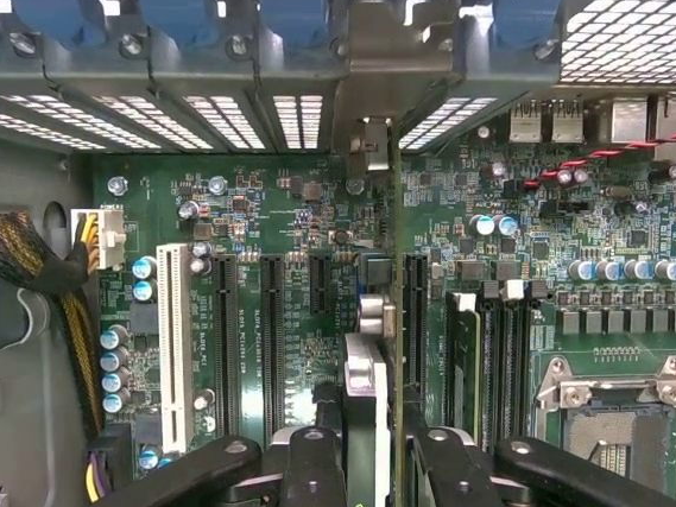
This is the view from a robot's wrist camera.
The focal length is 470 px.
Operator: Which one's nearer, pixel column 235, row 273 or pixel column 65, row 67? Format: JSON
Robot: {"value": "pixel column 65, row 67"}
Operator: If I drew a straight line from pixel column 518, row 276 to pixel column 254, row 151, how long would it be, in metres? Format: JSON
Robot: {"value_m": 0.13}
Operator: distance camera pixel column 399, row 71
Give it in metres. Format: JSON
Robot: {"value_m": 0.09}
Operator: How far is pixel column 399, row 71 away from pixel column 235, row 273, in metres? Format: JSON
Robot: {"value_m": 0.13}
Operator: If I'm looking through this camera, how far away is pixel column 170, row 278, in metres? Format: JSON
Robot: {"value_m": 0.19}
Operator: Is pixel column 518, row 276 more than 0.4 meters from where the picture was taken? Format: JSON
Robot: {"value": false}
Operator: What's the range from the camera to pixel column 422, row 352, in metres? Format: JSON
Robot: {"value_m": 0.20}
